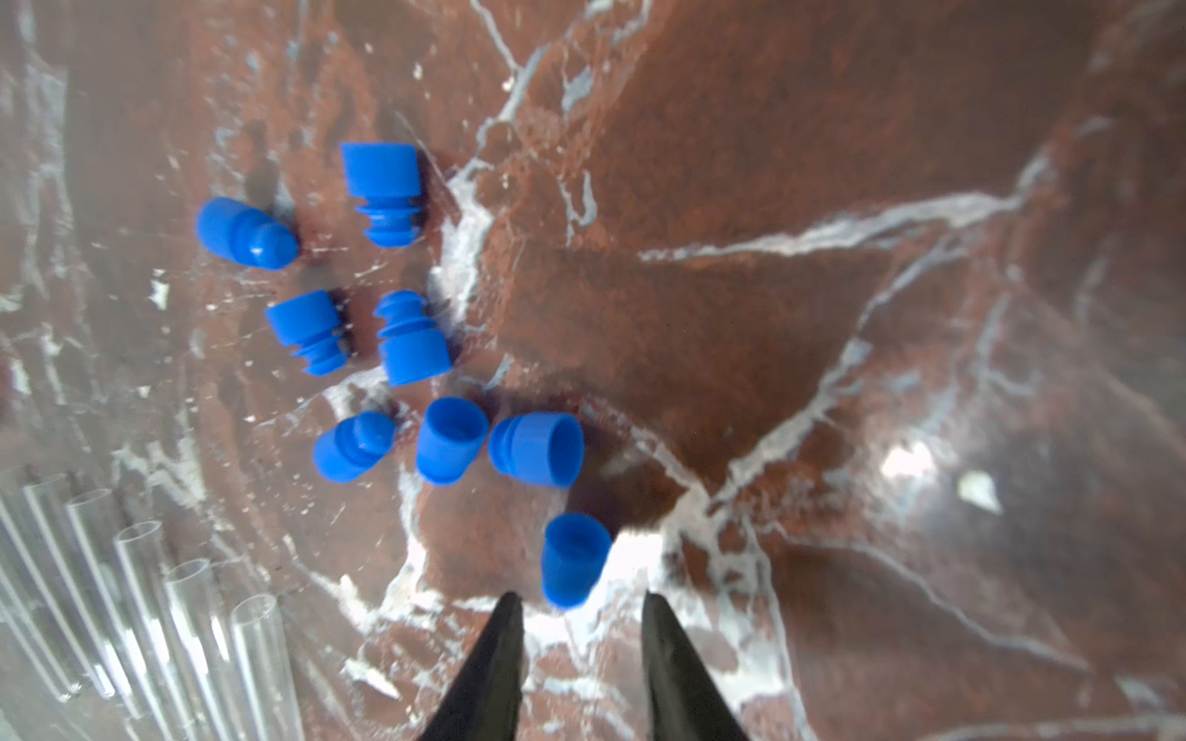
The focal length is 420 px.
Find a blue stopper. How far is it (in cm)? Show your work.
Position in the image: (380, 165)
Edges: (358, 197), (420, 187)
Apparent size = sqrt((420 - 358)^2 + (197 - 187)^2) = 63 px
Actual size ≈ 1.3 cm
Depth = focal length * actual size / apparent size = 420 * 1.3 / 63 = 8.7 cm
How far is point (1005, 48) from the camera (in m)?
0.060
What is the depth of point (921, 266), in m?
0.070
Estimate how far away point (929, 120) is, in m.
0.065
